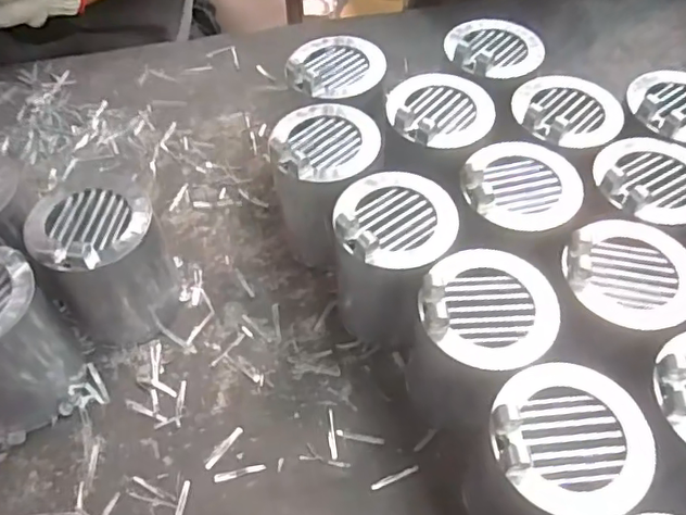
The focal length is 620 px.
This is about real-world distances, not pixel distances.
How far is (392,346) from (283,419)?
4.09 inches

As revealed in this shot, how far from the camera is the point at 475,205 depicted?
17.58 inches

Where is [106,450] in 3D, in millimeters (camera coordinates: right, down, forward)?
(-172, 140, 454)

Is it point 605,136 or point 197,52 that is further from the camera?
point 197,52

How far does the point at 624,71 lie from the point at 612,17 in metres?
0.096

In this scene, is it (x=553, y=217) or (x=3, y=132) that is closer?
(x=553, y=217)

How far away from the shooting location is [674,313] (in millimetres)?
395

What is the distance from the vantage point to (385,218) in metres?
0.438

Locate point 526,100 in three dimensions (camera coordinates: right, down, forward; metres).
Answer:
(0.148, -0.126, 0.503)

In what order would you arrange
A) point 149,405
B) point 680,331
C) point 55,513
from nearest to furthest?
point 680,331 → point 55,513 → point 149,405

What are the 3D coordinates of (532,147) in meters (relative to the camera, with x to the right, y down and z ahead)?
(0.146, -0.085, 0.481)

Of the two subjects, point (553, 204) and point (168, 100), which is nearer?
point (553, 204)

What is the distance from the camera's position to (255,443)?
0.458 m

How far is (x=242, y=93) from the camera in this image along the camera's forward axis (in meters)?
0.680

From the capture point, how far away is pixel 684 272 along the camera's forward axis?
41.3cm

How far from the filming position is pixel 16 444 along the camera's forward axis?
0.457 meters

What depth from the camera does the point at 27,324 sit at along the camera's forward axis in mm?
415

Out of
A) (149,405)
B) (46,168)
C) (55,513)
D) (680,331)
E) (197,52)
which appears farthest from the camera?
(197,52)

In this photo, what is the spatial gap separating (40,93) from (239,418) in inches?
17.30

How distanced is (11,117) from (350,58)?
0.376 metres

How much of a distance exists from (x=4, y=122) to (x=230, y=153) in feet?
0.803

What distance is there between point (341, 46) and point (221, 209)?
0.184 meters

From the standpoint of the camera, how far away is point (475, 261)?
414 millimetres
